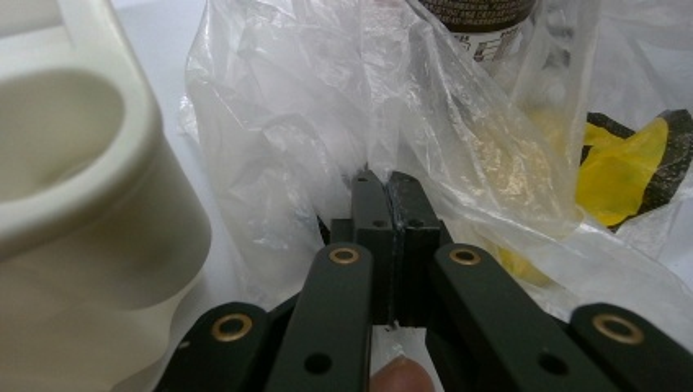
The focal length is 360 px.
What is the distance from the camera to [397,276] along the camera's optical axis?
79 millimetres

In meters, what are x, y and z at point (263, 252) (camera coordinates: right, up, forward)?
(-0.023, -0.016, 0.100)

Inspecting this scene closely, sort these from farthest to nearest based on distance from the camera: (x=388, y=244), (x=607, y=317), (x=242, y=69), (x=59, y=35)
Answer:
(x=59, y=35) → (x=242, y=69) → (x=388, y=244) → (x=607, y=317)

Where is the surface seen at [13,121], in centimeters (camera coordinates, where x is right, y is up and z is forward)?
(-3.1, 0.7, 3.3)

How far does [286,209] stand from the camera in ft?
0.34

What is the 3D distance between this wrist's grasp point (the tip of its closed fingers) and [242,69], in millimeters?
74

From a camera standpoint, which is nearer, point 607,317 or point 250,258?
point 607,317

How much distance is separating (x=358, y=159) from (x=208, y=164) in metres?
0.05

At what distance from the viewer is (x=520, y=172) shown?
104mm

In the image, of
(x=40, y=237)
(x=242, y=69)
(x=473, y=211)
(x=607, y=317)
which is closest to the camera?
(x=40, y=237)

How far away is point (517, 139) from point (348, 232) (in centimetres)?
5.9

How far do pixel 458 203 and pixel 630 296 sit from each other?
49 mm

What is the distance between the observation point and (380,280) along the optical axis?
78 mm

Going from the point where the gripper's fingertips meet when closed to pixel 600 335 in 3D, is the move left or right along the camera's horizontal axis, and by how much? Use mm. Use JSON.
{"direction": "right", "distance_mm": 29}

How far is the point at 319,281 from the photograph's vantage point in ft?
0.21

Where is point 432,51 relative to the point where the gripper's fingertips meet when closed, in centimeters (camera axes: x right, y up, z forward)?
(1.9, 5.6, 0.5)

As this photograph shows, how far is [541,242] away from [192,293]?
0.327ft

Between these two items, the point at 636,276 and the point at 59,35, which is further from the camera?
the point at 59,35

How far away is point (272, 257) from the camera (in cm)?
9.9

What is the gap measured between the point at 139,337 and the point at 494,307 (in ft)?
0.25

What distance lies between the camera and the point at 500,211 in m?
0.10

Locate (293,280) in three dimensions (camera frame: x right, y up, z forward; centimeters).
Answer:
(-1.4, -2.3, 9.6)

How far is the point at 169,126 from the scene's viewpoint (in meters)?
0.13

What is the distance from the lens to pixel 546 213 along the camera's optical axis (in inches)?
3.95

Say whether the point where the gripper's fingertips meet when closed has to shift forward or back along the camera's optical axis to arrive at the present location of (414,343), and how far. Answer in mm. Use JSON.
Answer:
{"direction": "back", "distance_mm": 28}
